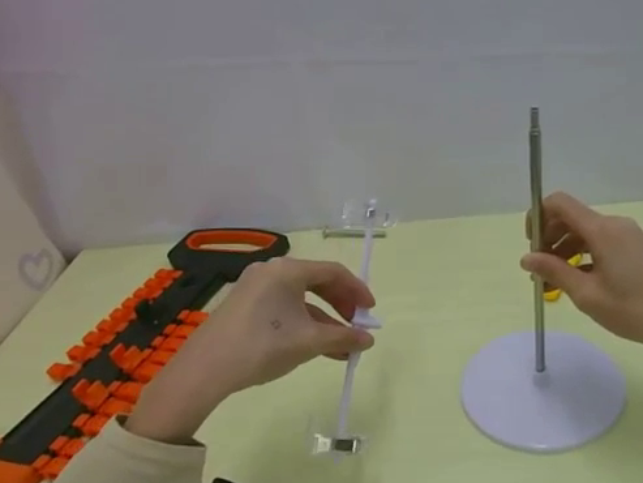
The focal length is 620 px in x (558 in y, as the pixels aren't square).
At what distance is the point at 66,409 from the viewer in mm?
561

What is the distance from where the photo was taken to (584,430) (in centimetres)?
42.4

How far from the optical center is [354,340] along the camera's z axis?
1.342ft

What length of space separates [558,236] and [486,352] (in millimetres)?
157

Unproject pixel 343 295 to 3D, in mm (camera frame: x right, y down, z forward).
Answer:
(15, 40, 424)

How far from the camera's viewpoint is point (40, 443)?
1.743ft

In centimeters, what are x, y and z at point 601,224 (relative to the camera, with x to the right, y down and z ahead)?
(16.5, -1.0, 34.5)

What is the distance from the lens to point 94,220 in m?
0.761

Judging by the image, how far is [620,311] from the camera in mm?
331

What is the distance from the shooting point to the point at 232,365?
1.142 feet

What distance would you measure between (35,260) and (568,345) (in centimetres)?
55.7

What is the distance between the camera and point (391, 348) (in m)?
0.549

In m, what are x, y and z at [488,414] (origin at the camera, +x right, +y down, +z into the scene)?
(0.124, 0.145, 0.461)

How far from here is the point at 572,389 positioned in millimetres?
448
